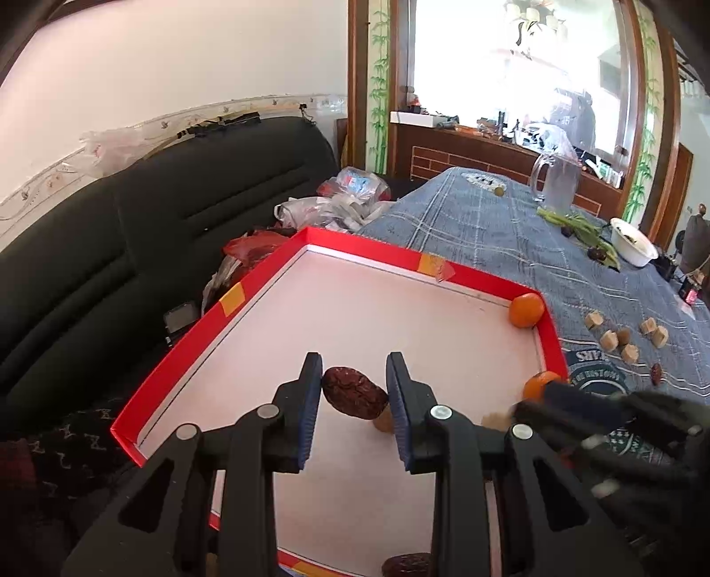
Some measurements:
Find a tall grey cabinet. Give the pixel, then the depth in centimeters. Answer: Not in this picture
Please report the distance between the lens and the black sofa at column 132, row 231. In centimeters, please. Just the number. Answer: 54.6
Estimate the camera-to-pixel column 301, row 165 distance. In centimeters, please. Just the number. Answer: 104.3
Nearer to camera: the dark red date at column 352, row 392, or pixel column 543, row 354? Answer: dark red date at column 352, row 392
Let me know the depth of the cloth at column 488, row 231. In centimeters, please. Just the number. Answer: 38.0
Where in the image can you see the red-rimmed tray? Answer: column 275, row 255
